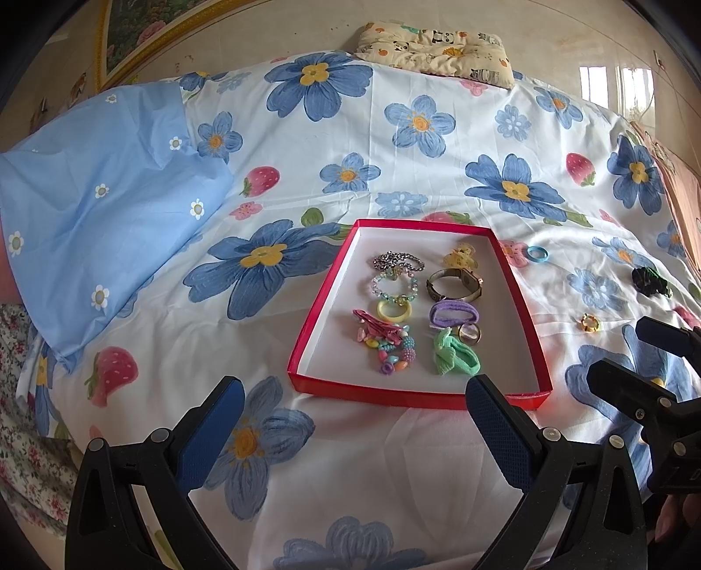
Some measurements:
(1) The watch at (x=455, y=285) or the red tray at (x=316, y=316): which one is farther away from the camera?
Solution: watch
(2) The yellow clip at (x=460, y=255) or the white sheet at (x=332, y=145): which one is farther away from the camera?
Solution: white sheet
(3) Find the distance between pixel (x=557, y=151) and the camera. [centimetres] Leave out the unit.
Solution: 52.3
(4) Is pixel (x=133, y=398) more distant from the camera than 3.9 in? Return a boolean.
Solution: true
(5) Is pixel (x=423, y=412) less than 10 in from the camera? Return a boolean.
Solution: true
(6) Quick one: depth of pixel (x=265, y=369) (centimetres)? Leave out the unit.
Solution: 25.6
